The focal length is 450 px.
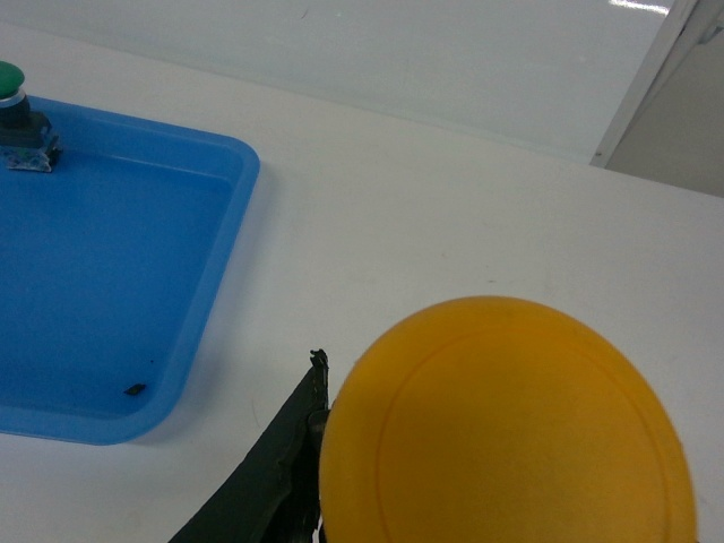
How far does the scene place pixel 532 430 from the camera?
64 mm

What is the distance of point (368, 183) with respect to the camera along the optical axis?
1.395ft

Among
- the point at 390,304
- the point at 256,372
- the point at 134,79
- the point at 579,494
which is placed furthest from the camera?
the point at 134,79

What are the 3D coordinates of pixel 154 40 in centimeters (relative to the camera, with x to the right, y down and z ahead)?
(-23.0, -26.2, 49.0)

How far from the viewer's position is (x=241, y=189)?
13.76 inches

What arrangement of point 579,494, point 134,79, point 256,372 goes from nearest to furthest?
point 579,494
point 256,372
point 134,79

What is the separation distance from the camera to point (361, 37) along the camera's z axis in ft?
1.542

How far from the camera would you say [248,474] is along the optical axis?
0.223 feet

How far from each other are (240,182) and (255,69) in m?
0.217

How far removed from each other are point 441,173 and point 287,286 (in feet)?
0.688

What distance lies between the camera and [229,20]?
0.471 meters

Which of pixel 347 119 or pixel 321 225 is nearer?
pixel 321 225

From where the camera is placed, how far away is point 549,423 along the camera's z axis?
64mm

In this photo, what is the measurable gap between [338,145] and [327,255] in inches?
5.60

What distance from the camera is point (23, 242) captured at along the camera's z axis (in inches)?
12.72

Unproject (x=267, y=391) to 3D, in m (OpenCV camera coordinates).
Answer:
(-0.064, 0.071, 0.291)

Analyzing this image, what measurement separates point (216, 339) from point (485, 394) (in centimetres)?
26.7

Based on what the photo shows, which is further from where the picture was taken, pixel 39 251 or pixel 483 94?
pixel 483 94

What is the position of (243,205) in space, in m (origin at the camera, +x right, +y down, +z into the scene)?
(-0.093, -0.057, 0.341)

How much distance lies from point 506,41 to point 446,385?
491mm

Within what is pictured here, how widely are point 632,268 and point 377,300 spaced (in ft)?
0.842

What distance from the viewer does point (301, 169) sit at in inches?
16.49

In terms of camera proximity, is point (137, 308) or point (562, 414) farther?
point (137, 308)
